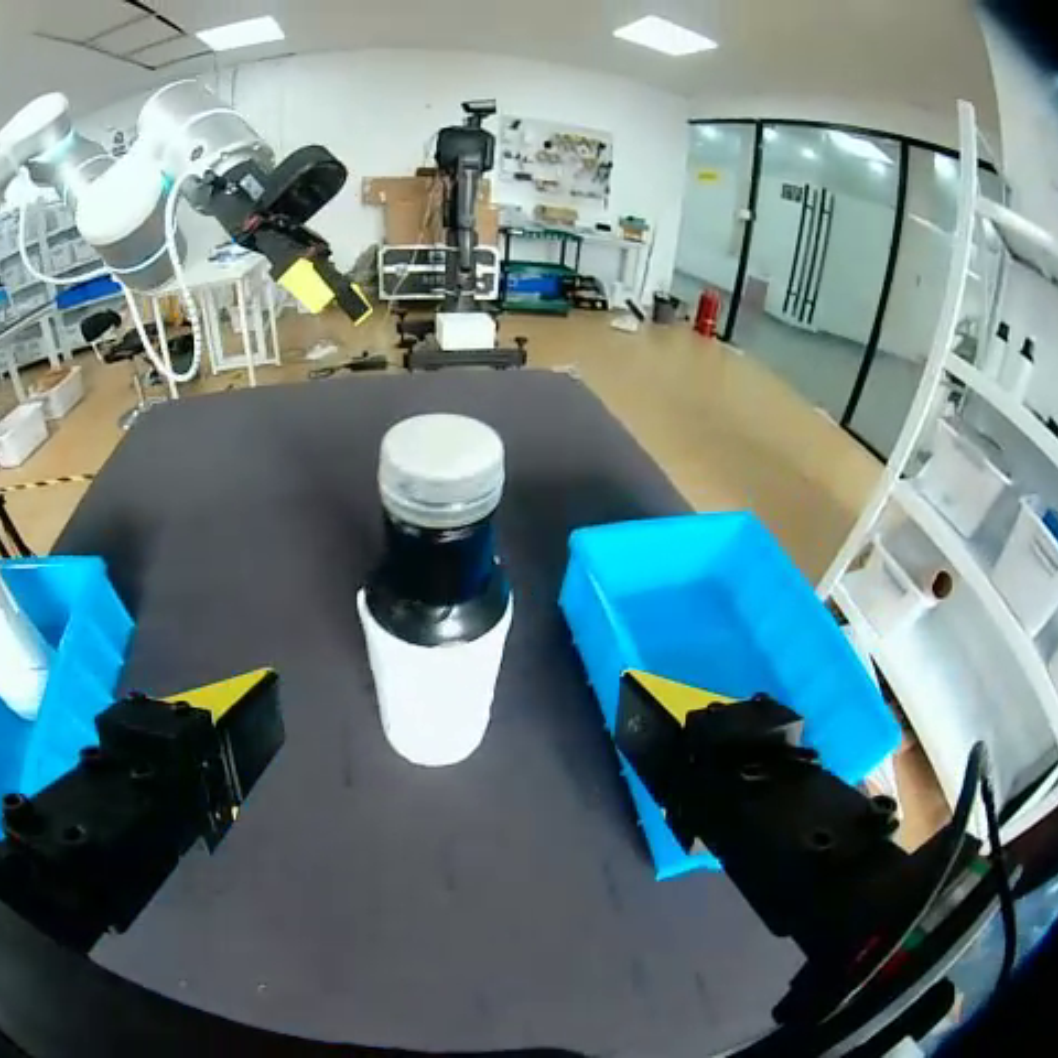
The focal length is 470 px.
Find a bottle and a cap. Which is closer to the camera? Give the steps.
Bottle: at (435, 605), depth ≈ 16.5 cm
Cap: at (439, 461), depth ≈ 14.0 cm
Comparison: 14.0 < 16.5
Answer: cap
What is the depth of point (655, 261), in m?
4.044
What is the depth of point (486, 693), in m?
0.209
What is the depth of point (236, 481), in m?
0.444
